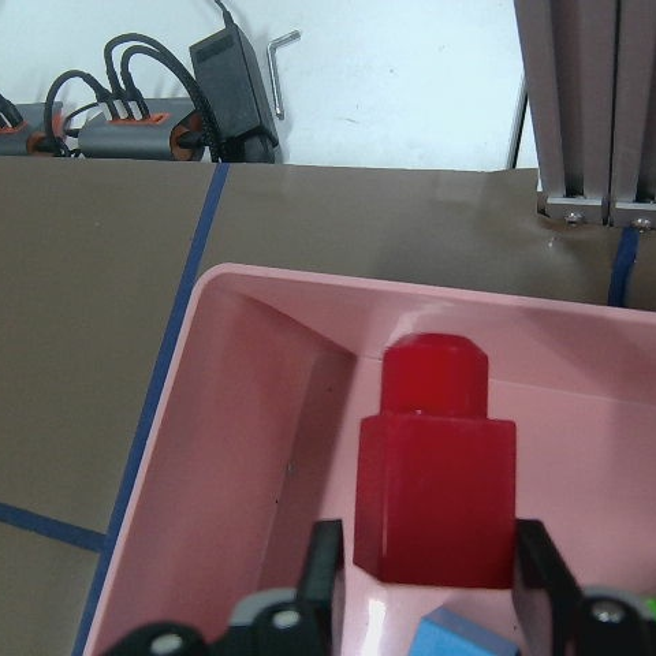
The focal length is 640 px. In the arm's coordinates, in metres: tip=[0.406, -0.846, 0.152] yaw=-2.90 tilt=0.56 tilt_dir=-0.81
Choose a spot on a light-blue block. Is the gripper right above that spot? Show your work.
Light-blue block: at (446, 634)
Spot straight below the gripper: (426, 556)
Gap right in the image ≈ -0.020 m, after correcting for the viewing angle (in raw pixels, the point is right of the landing spot)
Gap up in the image ≈ -0.027 m
Image right, in the arm's axes = (cos(yaw), sin(yaw)) = (cos(-2.90), sin(-2.90)) = (-0.971, -0.239)
Image up, in the arm's axes = (-sin(yaw), cos(yaw)) = (0.239, -0.971)
Move = gap right × image right + gap up × image up = -0.020 × (-0.971, -0.239) + (-0.027) × (0.239, -0.971) = (0.013, 0.031) m
Target = tip + move = (0.406, -0.846) + (0.013, 0.031) = (0.419, -0.815) m
Distance to move = √(0.013² + 0.031²) = 0.034 m
Lined up (within 0.02 m)? 0.034 ≥ 0.02, so no
